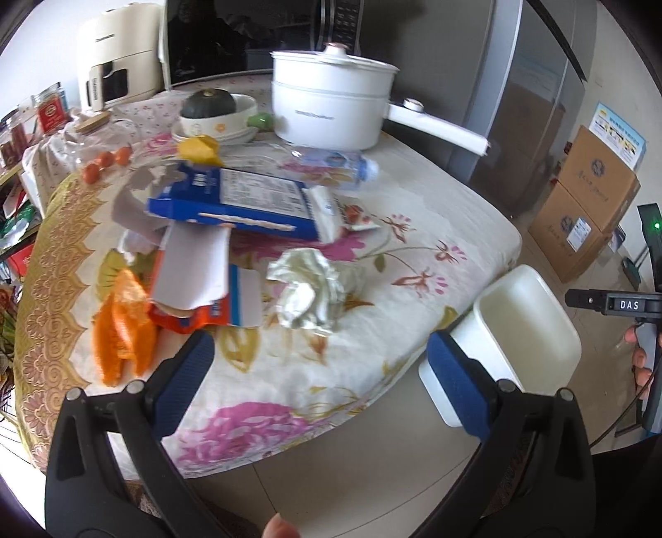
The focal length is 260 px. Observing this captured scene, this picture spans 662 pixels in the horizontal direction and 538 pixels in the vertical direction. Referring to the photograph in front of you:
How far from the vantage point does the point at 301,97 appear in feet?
1.136

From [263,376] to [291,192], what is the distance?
195 mm

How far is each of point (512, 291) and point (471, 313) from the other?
0.187m

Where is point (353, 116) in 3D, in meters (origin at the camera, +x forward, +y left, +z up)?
(0.366, -0.055, 0.236)

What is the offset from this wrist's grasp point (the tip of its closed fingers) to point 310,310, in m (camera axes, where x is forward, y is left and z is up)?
(0.059, 0.007, -0.003)

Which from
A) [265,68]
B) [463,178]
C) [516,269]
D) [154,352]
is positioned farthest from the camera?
[463,178]

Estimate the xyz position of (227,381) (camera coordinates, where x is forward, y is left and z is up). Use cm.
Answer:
(17.2, 7.1, -9.3)

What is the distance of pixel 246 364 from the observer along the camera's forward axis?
0.602 ft

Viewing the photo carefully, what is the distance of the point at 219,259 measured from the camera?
195 millimetres

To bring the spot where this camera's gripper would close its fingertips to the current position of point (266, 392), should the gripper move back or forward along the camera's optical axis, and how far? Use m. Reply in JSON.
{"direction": "forward", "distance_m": 0.039}

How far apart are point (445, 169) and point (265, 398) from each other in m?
0.638

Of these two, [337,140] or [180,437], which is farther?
[337,140]

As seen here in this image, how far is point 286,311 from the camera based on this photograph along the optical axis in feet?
0.616

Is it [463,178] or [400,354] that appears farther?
[463,178]

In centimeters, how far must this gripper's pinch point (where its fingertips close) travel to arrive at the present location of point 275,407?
9.0

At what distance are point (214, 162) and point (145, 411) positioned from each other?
27.4cm

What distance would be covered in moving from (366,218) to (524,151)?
2.204 ft

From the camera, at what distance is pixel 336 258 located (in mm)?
264

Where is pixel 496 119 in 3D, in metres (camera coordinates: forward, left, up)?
(0.385, -0.379, 0.302)

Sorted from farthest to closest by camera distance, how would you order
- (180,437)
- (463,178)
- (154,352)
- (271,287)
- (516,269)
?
1. (463,178)
2. (516,269)
3. (271,287)
4. (154,352)
5. (180,437)

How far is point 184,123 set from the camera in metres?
0.346

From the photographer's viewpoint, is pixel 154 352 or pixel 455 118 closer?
pixel 154 352

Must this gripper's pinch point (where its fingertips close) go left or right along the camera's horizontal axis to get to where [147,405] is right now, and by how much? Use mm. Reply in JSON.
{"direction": "left", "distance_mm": 53}

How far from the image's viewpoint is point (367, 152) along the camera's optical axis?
1.477 ft

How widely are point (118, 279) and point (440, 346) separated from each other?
0.246 meters

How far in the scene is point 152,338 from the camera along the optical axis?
166mm

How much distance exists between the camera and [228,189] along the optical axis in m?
0.229
